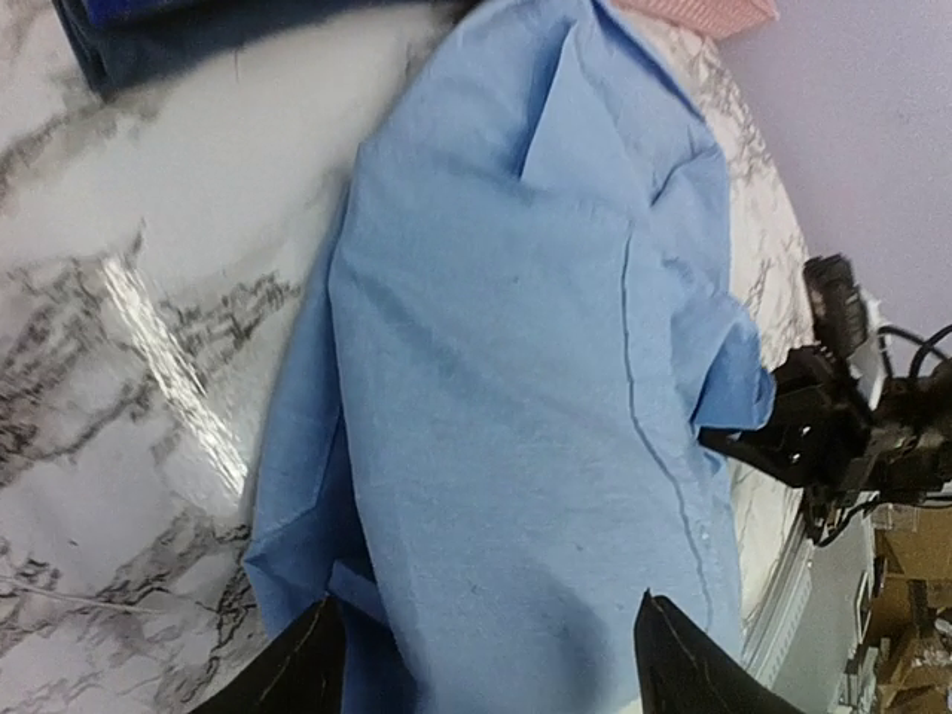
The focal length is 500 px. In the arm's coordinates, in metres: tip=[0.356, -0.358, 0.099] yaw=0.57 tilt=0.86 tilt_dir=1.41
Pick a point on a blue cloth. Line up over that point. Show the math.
Blue cloth: at (521, 341)
Where the gripper would land: (401, 588)
Offset right in the picture ~ 0.052 m
Offset up in the picture ~ 0.075 m
Picture right, in the arm's axes = (cos(yaw), sin(yaw)) = (cos(0.57), sin(0.57)) = (0.842, 0.540)
Picture up, in the arm's axes = (-sin(yaw), cos(yaw)) = (-0.540, 0.842)
Move = offset right * picture right + offset up * picture up = 0.052 * (0.842, 0.540) + 0.075 * (-0.540, 0.842) = (0.003, 0.091) m
Target = tip + move = (0.356, -0.358) + (0.003, 0.091) = (0.359, -0.267) m
Length of the move = sqrt(0.003**2 + 0.091**2) = 0.091 m
Already lined up (within 0.02 m)? 0.091 >= 0.02, so no
